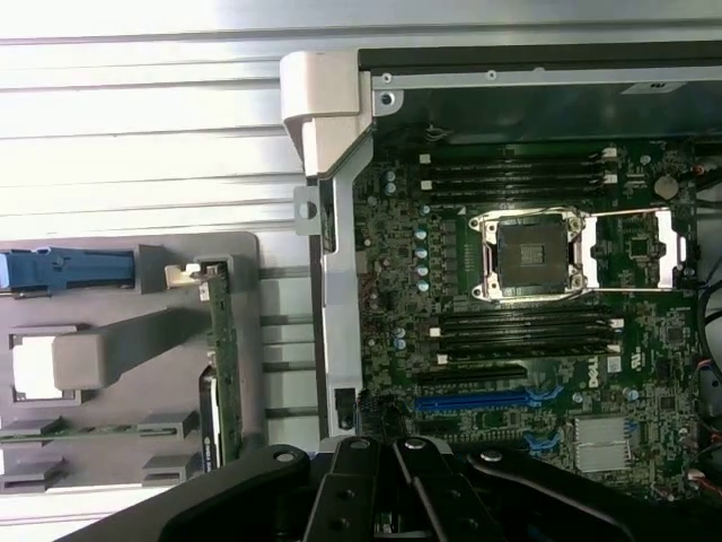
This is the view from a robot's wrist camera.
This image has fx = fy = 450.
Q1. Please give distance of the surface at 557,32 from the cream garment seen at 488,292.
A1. Not found.

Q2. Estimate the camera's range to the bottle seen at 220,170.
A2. Bottle not found.

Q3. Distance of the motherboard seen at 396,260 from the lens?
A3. 14.1 inches.

